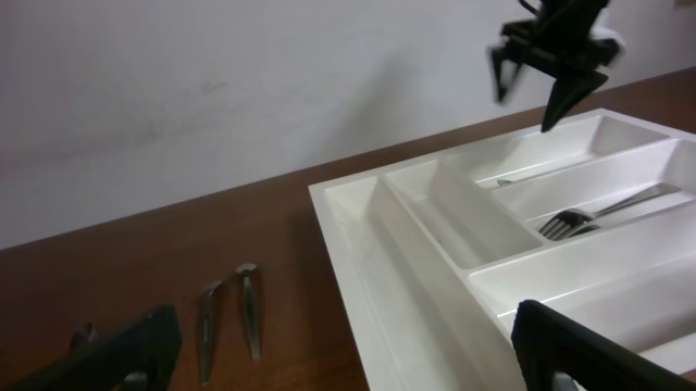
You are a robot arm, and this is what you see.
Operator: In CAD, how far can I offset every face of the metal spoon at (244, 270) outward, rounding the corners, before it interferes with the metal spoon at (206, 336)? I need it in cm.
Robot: 1.8
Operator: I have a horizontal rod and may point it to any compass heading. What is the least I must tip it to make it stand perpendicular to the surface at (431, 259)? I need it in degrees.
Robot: 13
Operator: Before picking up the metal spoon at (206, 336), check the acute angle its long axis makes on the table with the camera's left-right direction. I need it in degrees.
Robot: 77
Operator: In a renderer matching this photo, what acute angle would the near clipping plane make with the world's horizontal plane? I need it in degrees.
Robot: 61
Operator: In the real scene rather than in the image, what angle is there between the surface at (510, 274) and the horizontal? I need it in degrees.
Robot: 82
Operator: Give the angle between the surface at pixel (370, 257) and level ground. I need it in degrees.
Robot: 1
